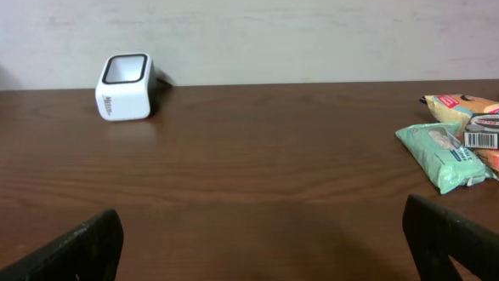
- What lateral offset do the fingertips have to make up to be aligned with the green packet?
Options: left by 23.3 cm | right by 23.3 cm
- right by 23.3 cm
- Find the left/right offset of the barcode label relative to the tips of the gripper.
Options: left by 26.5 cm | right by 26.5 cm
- right by 26.5 cm
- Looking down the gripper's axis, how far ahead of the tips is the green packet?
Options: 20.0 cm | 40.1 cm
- 20.0 cm
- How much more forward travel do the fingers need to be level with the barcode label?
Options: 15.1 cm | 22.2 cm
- 22.2 cm
